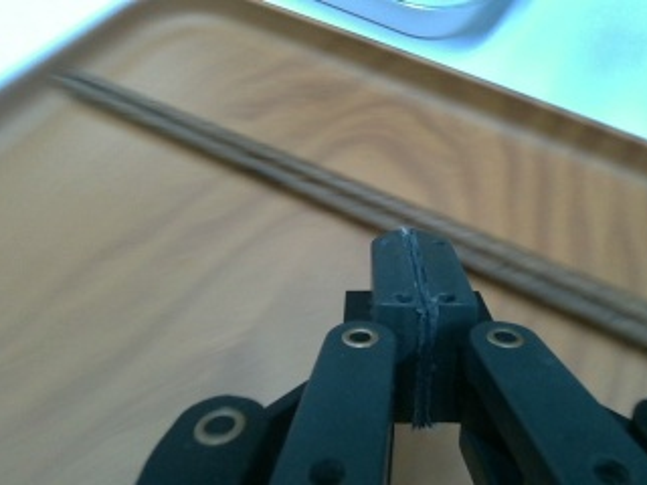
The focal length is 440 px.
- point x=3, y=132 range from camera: 16 centimetres
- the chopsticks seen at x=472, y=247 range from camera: 13 centimetres
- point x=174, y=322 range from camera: 13 centimetres
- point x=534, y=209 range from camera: 14 centimetres
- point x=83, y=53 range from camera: 18 centimetres
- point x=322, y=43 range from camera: 18 centimetres
